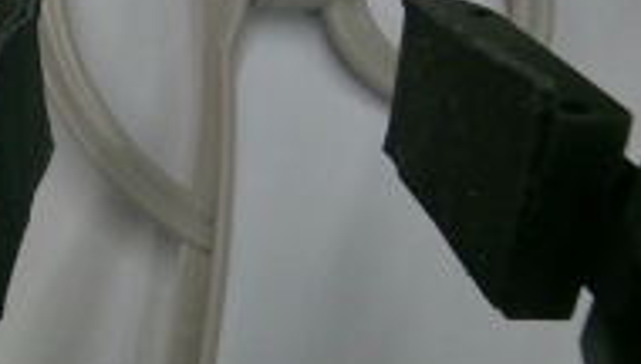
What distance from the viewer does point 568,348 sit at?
187 mm

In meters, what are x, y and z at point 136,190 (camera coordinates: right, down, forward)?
(-0.040, 0.002, 0.155)

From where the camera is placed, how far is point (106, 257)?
0.507ft

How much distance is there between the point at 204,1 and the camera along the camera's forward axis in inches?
6.71

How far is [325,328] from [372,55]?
6.5 centimetres

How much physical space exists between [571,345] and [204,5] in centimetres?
11.7

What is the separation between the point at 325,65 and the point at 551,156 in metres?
0.101

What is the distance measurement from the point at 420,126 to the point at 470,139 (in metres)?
0.014

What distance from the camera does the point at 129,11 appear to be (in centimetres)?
16.8

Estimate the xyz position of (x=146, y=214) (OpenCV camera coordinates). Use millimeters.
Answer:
(-37, 7, 155)

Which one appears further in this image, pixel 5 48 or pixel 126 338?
pixel 126 338

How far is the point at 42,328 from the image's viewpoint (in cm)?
14.7

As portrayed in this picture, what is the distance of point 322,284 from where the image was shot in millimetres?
170

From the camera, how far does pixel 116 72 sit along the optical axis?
0.163m

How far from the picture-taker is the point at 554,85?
8.8cm

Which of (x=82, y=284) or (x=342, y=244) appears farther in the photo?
(x=342, y=244)
